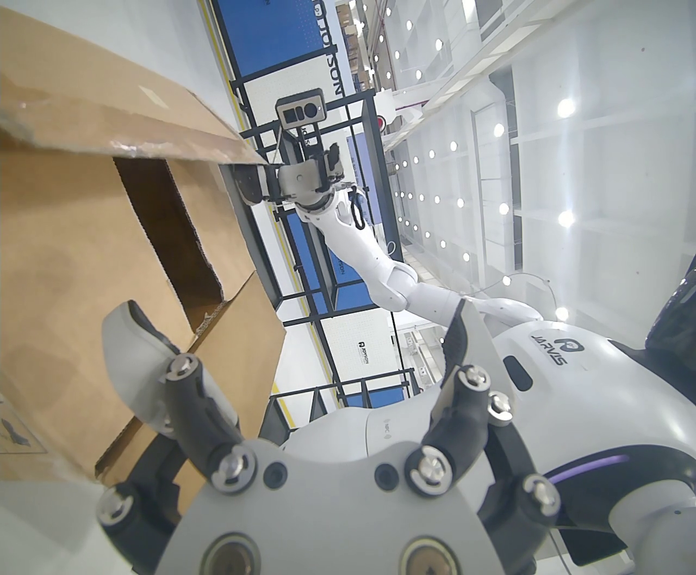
Which is the more distant of the point at (464,127) and the point at (519,73)? Return JSON.
=> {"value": "point at (464,127)"}
Of the two, the point at (537,177) and the point at (303,31), which is closest to the camera? Return JSON.
=> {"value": "point at (303,31)"}
Distance from the point at (303,31) to the point at (255,477)? Give it in centimetres. Return JSON.
=> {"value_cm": 339}
Depth-wise, the point at (457,445) or the point at (161,36): which comes first? Return JSON.
=> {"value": "point at (457,445)"}
Tell me the distance between the camera and the point at (255,477). Give it in centimetres. Return JSON.
=> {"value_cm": 6}
How far is it from the point at (464,127) over to the point at (457,445)? Give it in centimetres. Return JSON.
=> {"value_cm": 623}
The point at (537,177) from the point at (161,36), distance? Give it in centimetres. Return JSON.
=> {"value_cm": 494}
